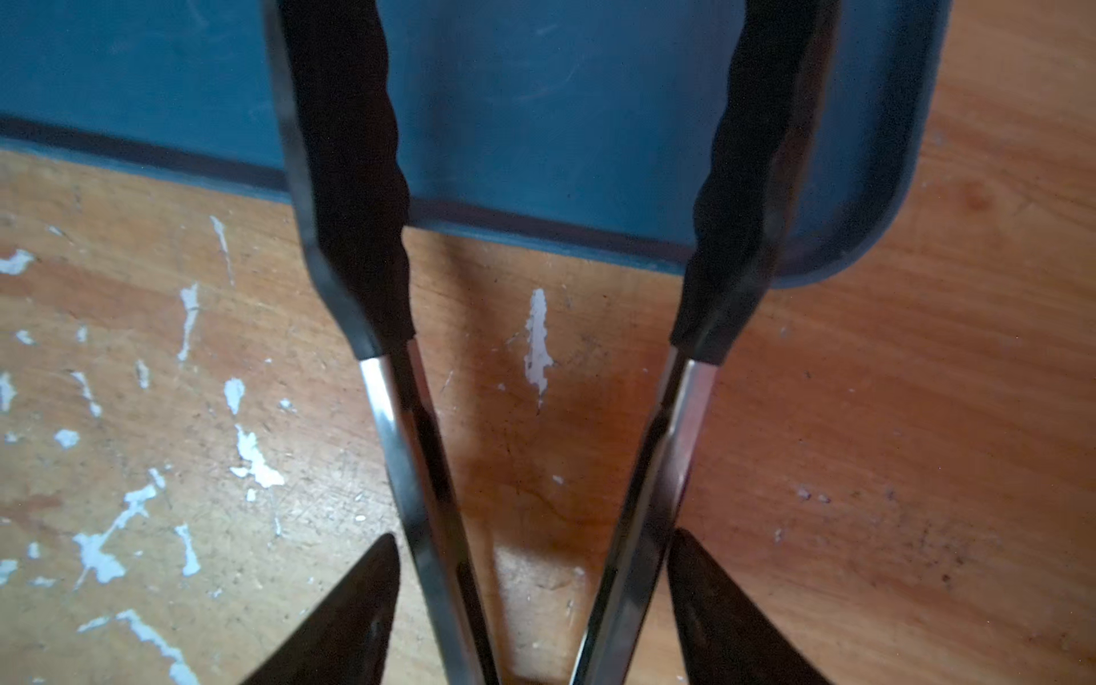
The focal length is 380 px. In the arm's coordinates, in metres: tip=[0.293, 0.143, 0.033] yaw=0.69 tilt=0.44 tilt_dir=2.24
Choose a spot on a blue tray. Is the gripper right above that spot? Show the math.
Blue tray: pixel (561, 103)
Going straight down, the gripper lands at: (537, 511)
Offset right in the image ≈ 0.006 m
Offset up in the image ≈ 0.111 m
Image right, in the arm's axes = (cos(yaw), sin(yaw)) = (cos(0.69), sin(0.69)) = (0.771, 0.637)
Image up, in the arm's axes = (-sin(yaw), cos(yaw)) = (-0.637, 0.771)
Move = offset right * image right + offset up * image up = 0.006 * (0.771, 0.637) + 0.111 * (-0.637, 0.771) = (-0.066, 0.089) m
New position = tip + move = (0.293, 0.143) + (-0.066, 0.089) = (0.227, 0.232) m
Length of the move = sqrt((-0.066)^2 + 0.089^2) = 0.111 m
Lined up (within 0.02 m)? 0.111 >= 0.02, so no
